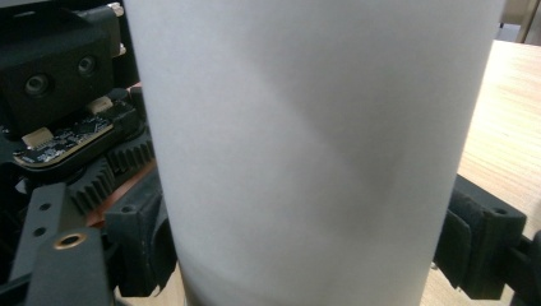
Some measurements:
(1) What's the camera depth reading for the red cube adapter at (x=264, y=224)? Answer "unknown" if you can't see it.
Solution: unknown
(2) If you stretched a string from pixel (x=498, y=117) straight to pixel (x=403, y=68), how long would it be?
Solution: approximately 32.9 centimeters
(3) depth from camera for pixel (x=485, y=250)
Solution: approximately 6.6 centimeters
